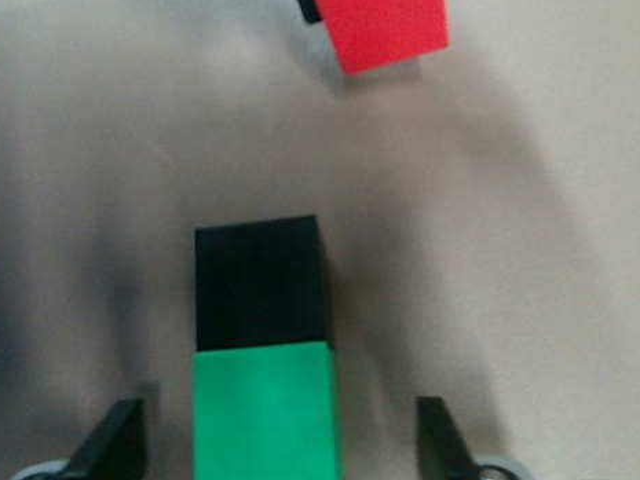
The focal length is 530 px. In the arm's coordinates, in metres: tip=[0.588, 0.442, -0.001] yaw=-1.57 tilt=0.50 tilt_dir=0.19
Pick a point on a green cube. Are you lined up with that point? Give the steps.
Green cube: at (264, 402)
Where the gripper would land: (280, 413)
Gap right in the picture: about 0.002 m
Gap up in the picture: about 0.002 m
Picture right, in the arm's axes = (cos(yaw), sin(yaw)) = (cos(-1.57), sin(-1.57)) = (0.001, -1.000)
Picture up, in the arm's axes = (-sin(yaw), cos(yaw)) = (1.000, 0.001)
Move = gap right * picture right + gap up * picture up = 0.002 * (0.001, -1.000) + 0.002 * (1.000, 0.001) = (0.002, -0.002) m
Target = tip + move = (0.588, 0.442) + (0.002, -0.002) = (0.590, 0.440) m
Distance to move = sqrt(0.002^2 + (-0.002)^2) = 0.003 m
Lined up (within 0.02 m)? 0.003 < 0.02, so yes
